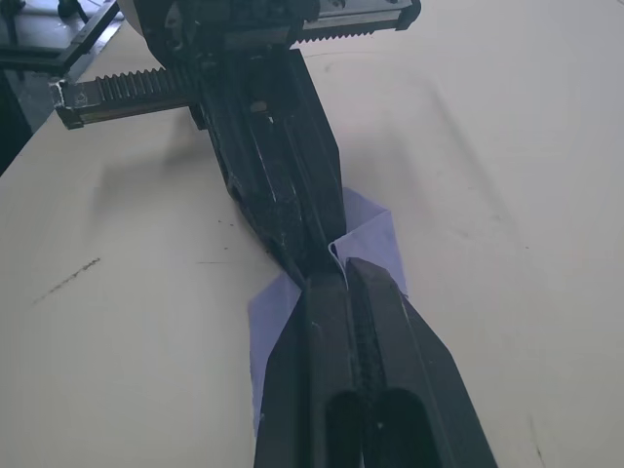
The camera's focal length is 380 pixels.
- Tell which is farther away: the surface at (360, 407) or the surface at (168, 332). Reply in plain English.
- Looks like the surface at (168, 332).
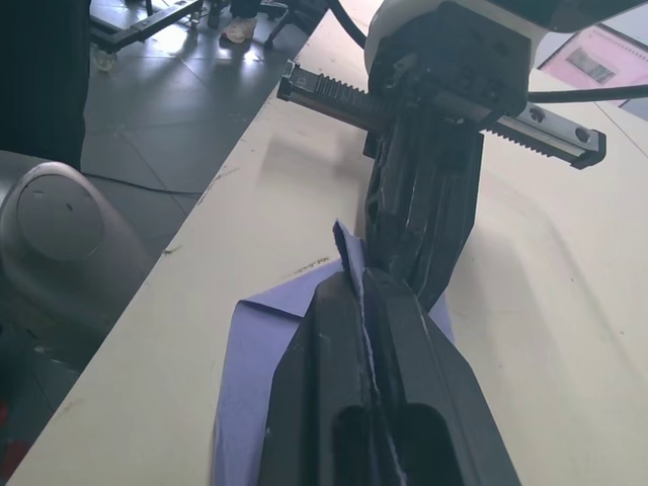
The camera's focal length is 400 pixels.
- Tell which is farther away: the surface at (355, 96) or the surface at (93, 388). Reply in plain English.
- Looks like the surface at (355, 96).
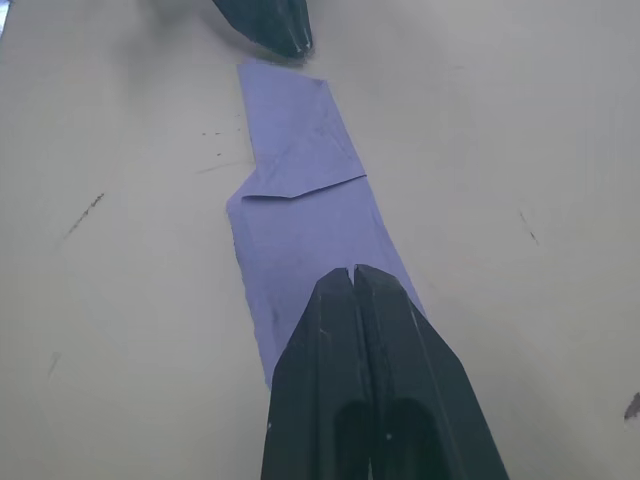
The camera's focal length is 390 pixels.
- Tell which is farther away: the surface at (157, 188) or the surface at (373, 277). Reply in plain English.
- Looks like the surface at (157, 188).
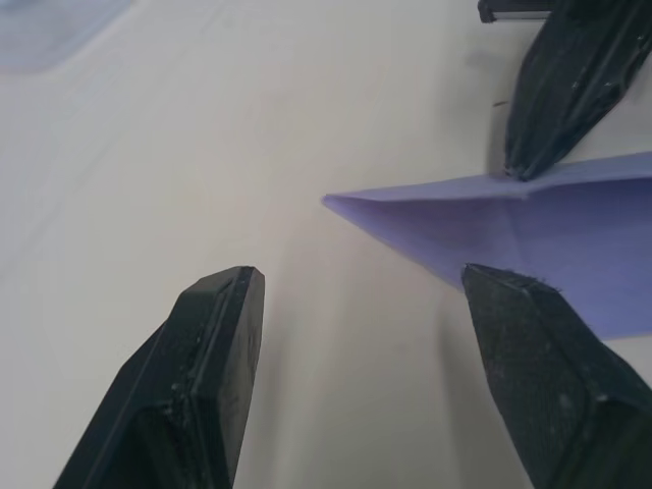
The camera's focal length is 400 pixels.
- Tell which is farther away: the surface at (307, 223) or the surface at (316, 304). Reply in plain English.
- Looks like the surface at (307, 223).
